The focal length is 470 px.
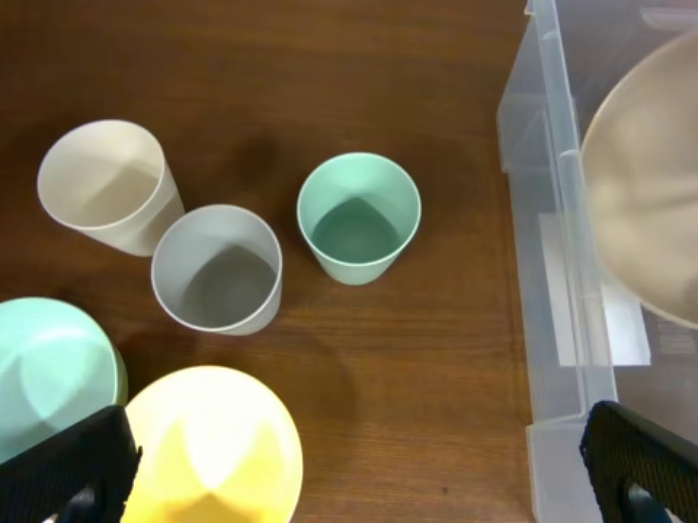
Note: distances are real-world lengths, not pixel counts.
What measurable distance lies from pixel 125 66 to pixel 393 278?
1.013 feet

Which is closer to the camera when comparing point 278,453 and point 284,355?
point 278,453

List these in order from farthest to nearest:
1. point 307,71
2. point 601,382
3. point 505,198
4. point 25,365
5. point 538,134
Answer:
point 307,71 > point 505,198 > point 25,365 > point 538,134 > point 601,382

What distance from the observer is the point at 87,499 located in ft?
0.271

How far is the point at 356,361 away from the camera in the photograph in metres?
0.349

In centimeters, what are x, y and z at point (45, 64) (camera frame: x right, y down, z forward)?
(-27.2, -17.7, 43.0)

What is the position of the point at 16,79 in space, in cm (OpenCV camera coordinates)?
(-29.3, -16.1, 42.4)

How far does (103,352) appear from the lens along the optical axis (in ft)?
1.126

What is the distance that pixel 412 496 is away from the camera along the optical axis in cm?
32.0

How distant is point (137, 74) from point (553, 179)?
1.198ft

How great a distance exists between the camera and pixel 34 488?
6.9 centimetres

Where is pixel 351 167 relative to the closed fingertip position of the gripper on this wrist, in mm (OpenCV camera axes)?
(-1, -97, 224)

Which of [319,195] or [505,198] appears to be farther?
[505,198]

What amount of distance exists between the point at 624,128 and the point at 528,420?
0.233 m

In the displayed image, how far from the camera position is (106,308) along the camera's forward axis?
359 mm

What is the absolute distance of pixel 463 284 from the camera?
1.213 ft

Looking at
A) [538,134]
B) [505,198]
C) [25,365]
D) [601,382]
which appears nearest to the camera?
[601,382]

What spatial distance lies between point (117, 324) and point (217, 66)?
0.799 ft

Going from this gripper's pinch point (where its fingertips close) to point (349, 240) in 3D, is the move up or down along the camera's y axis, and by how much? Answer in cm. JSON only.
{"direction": "up", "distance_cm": 5.1}

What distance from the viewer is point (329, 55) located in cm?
43.9

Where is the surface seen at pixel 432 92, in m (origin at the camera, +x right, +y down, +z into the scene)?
(0.076, -0.154, 0.428)

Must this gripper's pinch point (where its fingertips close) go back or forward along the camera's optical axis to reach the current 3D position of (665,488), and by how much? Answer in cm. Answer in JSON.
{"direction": "back", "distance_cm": 2.5}

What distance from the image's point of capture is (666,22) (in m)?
0.335

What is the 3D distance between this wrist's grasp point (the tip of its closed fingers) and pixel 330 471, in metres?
0.255

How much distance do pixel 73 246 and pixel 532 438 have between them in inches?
14.76

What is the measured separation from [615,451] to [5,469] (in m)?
0.099

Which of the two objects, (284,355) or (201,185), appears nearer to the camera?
(284,355)
